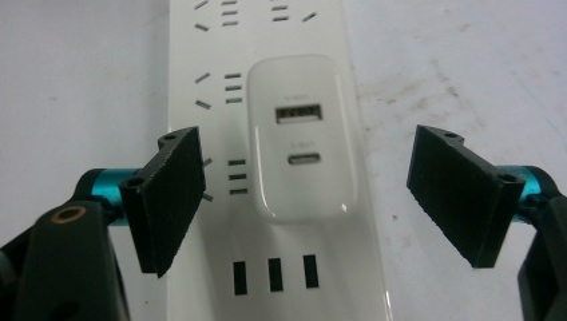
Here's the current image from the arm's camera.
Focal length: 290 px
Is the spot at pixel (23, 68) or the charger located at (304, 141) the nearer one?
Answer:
The charger located at (304, 141) is nearer the lens.
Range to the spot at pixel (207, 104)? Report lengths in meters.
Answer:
The camera is 0.134 m from the spot at pixel (207, 104).
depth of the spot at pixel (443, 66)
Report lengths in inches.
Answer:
6.6 in.
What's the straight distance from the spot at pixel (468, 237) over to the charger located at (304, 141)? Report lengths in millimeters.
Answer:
Roughly 71 mm.
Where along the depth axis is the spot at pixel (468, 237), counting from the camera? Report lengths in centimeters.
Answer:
That's 7.9 cm.
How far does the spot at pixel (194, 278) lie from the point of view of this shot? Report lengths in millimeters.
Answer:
The spot at pixel (194, 278) sits about 114 mm away.
